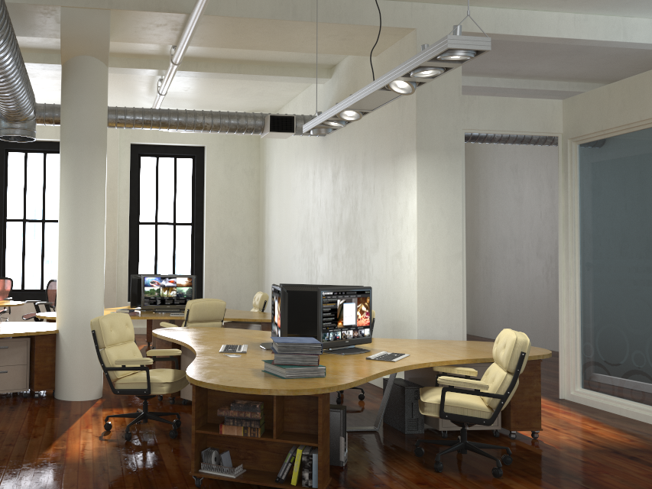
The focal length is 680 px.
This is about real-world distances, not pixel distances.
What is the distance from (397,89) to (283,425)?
2.75 m

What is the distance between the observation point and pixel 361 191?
9.31 metres

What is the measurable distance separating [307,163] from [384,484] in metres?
7.29

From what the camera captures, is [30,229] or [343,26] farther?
[30,229]

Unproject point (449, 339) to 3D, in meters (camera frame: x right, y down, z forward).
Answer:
(1.33, 1.05, 7.97)

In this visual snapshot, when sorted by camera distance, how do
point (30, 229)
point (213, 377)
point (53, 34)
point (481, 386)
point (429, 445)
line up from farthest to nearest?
point (30, 229) → point (53, 34) → point (429, 445) → point (481, 386) → point (213, 377)

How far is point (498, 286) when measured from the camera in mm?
14825

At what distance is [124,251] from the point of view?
13.4 m

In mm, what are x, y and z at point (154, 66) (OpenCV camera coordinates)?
(-2456, -2596, 9532)

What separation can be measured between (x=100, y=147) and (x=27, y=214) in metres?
13.4

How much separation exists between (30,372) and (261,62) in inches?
218

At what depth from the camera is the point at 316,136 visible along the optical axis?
10.7m

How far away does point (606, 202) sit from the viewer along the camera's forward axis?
800cm

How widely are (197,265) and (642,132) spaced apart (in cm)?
884

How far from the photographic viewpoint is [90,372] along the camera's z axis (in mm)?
6908

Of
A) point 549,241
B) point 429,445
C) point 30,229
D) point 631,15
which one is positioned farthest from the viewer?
point 30,229

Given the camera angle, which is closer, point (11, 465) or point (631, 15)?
point (11, 465)

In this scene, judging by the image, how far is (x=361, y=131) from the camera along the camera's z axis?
9.35 m

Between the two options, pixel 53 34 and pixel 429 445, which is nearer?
pixel 429 445

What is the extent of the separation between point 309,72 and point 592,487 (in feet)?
23.0

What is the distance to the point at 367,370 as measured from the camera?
4.96 meters

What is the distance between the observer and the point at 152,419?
570 centimetres

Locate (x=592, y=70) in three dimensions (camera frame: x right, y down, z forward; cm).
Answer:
(390, -261, 1119)
